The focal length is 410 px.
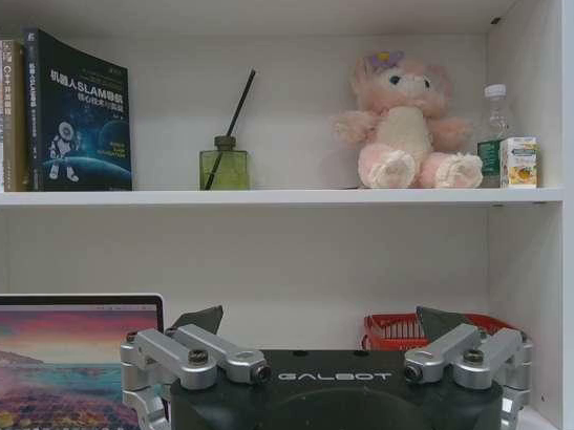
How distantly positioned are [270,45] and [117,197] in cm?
53.2

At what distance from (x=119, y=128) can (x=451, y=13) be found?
0.646 m

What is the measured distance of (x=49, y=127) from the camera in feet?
2.163

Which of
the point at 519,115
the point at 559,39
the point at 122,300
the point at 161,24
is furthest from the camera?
the point at 161,24

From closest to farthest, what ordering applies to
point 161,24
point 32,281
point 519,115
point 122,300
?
point 122,300 → point 519,115 → point 161,24 → point 32,281

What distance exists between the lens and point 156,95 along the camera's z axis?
822 mm

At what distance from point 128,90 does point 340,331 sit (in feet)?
2.088

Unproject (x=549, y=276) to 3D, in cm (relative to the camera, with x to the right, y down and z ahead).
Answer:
(38.8, 9.1, 59.0)

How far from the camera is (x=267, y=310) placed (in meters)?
0.812

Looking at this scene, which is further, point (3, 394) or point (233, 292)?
point (233, 292)

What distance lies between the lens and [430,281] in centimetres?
80.0

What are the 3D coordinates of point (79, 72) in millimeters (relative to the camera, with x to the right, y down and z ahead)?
(-359, -246, 720)

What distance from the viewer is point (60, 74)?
0.683 meters

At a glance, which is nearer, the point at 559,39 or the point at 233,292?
the point at 559,39

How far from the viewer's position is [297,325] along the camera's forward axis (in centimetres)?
80.9

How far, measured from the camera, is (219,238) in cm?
81.8

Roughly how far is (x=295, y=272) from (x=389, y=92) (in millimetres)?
377

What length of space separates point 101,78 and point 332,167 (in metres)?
0.459

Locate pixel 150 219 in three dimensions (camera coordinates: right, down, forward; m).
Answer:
(-0.271, 0.010, 0.825)

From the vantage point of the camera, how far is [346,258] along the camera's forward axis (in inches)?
31.74

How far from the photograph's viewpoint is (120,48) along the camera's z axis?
823mm

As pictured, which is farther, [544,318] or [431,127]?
[431,127]

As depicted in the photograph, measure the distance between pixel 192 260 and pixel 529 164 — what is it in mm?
615
